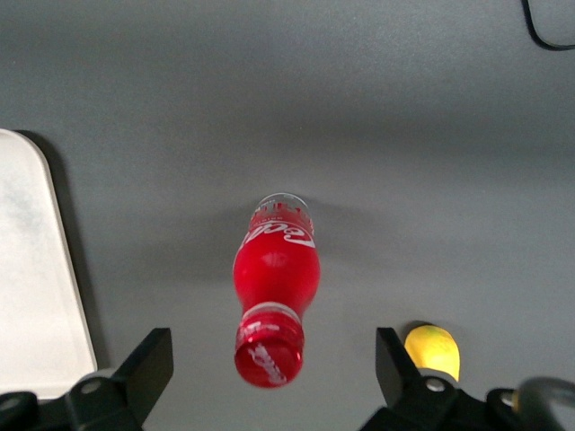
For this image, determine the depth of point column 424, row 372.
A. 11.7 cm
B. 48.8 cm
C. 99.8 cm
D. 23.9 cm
A. 11.7 cm

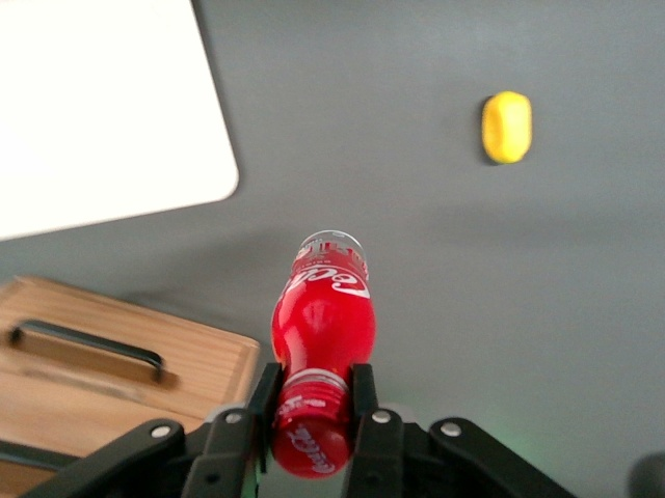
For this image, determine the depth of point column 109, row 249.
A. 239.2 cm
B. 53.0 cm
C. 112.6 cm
B. 53.0 cm

